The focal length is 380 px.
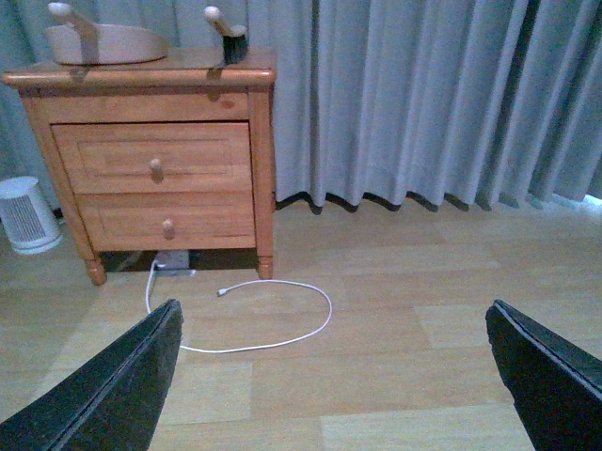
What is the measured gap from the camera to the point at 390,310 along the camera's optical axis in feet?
2.906

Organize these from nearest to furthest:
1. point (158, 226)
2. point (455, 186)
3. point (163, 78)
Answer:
point (163, 78), point (158, 226), point (455, 186)

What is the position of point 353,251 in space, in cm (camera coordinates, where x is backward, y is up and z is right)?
(-107.6, -6.3, 15.0)

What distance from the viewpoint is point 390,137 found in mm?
1031

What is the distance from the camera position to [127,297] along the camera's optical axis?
885 mm

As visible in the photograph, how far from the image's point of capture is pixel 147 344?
0.268 ft

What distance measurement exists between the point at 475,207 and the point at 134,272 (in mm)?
1082

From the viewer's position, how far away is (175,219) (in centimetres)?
85.1

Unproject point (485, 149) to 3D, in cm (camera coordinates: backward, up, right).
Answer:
(-102.4, 21.9, 50.9)

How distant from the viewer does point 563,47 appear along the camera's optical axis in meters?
0.915

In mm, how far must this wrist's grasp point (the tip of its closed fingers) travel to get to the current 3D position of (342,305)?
821

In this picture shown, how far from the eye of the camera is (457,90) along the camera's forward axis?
930mm

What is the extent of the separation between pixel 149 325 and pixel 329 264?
3.124 ft

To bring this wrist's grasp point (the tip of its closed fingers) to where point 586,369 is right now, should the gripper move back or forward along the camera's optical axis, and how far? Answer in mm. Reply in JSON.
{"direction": "back", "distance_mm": 28}

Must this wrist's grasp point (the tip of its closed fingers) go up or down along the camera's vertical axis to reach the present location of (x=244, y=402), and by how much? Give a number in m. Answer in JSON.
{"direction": "down", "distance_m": 0.293}

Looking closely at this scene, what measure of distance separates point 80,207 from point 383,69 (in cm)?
79.4

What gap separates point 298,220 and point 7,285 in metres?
0.799

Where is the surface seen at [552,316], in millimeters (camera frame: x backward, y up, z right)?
(-869, -204, 590)

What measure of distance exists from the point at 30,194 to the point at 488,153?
1.250 metres

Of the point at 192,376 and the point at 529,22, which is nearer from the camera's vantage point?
the point at 192,376

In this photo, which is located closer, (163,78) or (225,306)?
(163,78)

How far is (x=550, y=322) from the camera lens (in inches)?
33.56

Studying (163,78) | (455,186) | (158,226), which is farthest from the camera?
(455,186)

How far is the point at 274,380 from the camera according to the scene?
0.720m

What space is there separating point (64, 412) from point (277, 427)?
0.655 m

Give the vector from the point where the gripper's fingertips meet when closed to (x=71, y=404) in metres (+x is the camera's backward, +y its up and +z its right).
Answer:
(0.036, -0.008, -0.048)
